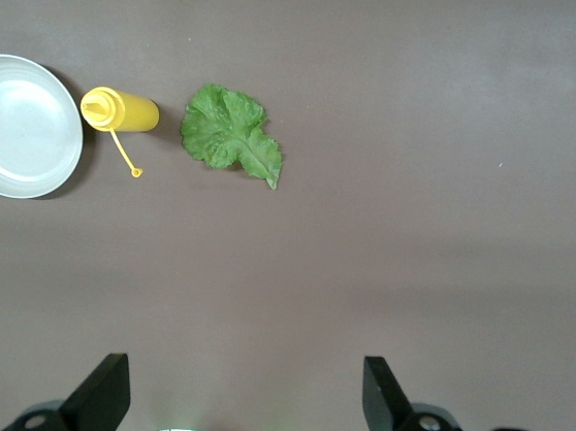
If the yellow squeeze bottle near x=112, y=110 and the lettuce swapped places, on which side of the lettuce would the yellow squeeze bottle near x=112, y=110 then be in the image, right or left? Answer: right
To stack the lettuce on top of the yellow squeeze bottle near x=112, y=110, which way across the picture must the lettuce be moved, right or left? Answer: left
